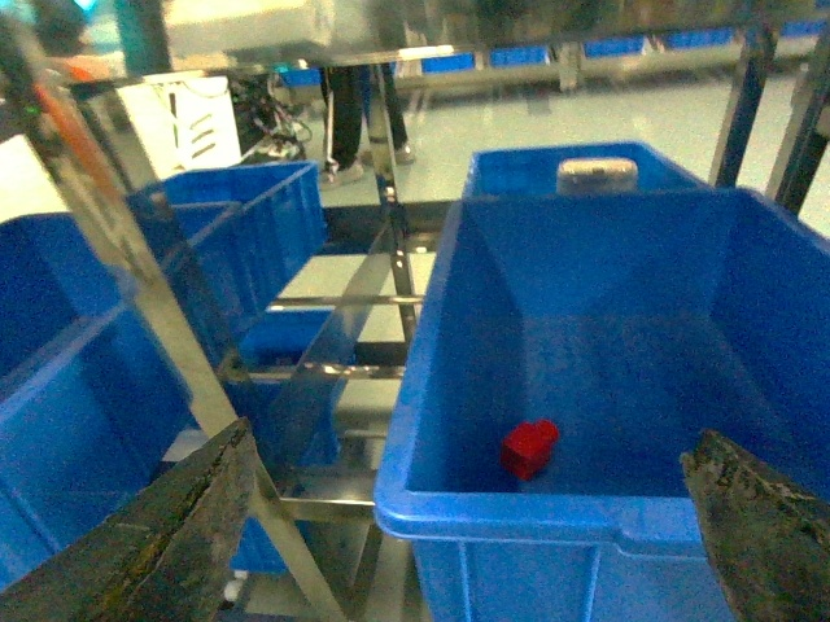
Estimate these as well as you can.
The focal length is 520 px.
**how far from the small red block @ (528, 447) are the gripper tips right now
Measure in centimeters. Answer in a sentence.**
From the fingertips, the distance to the small red block @ (528, 447) comes to 38.6 centimeters.

